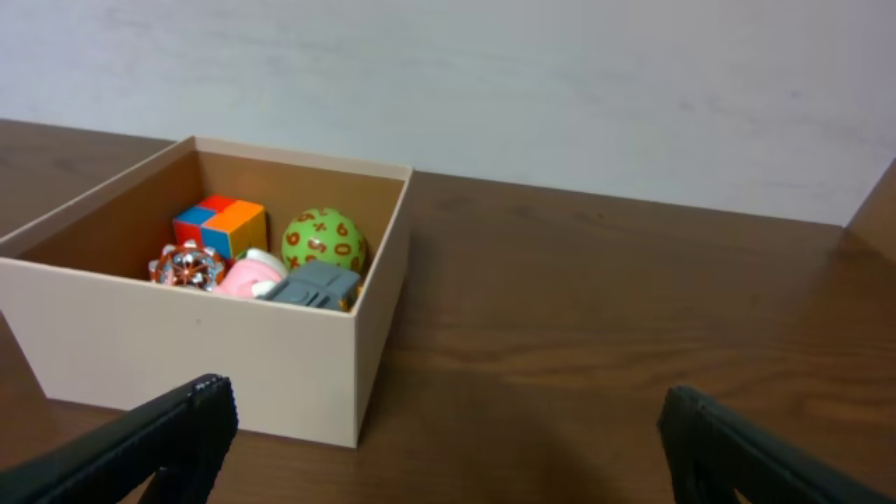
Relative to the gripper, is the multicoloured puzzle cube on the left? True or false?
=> true
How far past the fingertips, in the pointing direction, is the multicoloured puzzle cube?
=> Roughly 24.9 centimeters.
